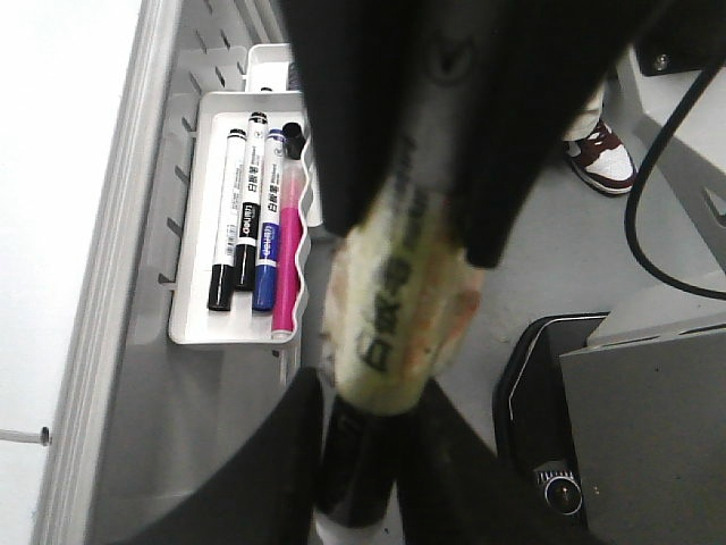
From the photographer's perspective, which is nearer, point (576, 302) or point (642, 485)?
point (642, 485)

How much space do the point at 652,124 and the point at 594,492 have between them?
1.849 ft

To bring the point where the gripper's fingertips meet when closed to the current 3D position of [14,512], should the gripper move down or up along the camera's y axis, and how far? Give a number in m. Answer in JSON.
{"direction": "down", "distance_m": 0.058}

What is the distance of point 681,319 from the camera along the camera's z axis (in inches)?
26.15

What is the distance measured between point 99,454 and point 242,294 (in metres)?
0.188

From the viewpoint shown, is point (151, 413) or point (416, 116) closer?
point (416, 116)

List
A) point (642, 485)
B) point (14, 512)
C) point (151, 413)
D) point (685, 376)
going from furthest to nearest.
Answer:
point (642, 485) > point (685, 376) > point (151, 413) > point (14, 512)

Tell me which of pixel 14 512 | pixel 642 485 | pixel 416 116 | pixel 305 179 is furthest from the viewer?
pixel 642 485

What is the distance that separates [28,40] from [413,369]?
23.5 centimetres

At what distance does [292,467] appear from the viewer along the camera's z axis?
0.265 feet

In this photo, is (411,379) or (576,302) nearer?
(411,379)

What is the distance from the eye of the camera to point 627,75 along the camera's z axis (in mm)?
341

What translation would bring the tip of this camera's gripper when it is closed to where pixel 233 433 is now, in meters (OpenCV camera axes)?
(-0.107, 0.118, 0.347)

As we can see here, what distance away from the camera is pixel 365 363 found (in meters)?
0.090

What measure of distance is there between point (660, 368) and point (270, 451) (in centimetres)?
60.4

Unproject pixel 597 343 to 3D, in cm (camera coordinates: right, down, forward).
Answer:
(33.2, 13.3, 80.1)

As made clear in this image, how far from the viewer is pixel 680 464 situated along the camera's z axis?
553 mm

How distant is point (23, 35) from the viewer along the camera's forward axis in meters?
0.237

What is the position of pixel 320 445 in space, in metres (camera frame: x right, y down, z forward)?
(-0.009, 0.039, 0.111)

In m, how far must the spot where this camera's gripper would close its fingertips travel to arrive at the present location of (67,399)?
0.151

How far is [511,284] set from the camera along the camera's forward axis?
3.504 feet

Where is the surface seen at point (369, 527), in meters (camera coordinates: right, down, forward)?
(0.001, 0.054, 0.109)

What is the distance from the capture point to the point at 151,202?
0.259m

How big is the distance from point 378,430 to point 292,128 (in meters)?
0.347

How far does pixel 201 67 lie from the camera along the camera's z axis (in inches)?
17.73

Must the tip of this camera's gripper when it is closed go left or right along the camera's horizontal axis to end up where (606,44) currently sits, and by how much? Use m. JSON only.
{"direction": "right", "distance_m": 0.023}

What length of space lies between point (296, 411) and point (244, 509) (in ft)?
0.085
